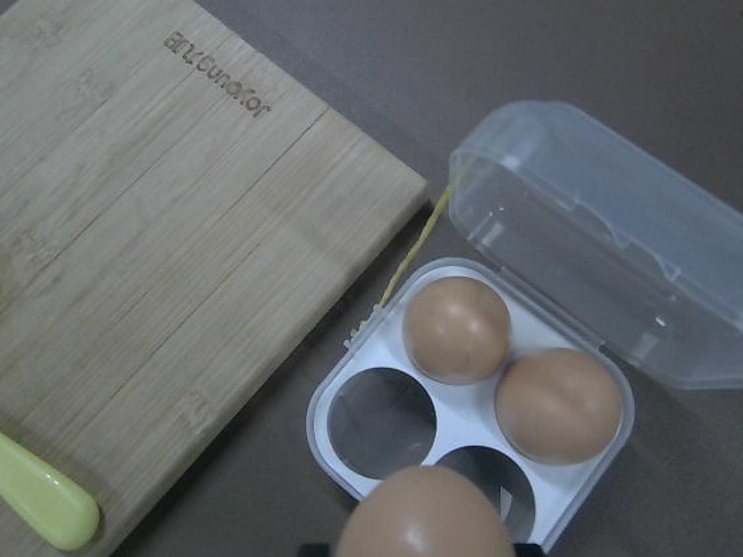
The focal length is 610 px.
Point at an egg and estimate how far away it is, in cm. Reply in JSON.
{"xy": [457, 322], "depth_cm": 22.8}
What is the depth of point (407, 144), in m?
0.314
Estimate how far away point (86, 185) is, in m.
0.299
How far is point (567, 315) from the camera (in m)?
0.249
